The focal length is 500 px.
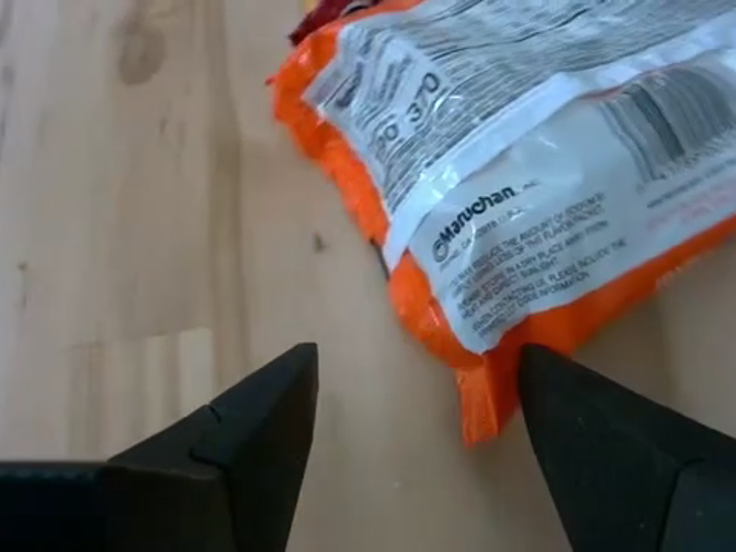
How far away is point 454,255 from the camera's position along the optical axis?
108 millimetres

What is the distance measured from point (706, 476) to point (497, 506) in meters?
0.07

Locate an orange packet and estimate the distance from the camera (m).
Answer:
(561,184), 0.104 m

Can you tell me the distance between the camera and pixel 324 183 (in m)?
0.15

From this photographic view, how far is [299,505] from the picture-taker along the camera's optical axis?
120 mm

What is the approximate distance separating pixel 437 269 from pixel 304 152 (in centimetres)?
6.9

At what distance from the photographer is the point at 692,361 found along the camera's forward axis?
12.5 centimetres

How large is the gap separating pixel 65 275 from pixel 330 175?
84 millimetres

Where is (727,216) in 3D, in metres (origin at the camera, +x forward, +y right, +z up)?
(0.111, 0.083, 0.014)

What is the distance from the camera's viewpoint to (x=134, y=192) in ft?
0.52

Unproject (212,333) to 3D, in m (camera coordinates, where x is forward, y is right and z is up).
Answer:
(0.138, -0.043, -0.016)

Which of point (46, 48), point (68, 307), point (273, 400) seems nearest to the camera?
point (273, 400)

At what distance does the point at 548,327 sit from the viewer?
10.8 cm

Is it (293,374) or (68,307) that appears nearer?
(293,374)

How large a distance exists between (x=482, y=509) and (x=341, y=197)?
0.09 metres

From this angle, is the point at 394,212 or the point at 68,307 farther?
the point at 68,307

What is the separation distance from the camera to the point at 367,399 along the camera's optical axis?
12.8 cm

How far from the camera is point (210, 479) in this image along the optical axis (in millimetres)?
53
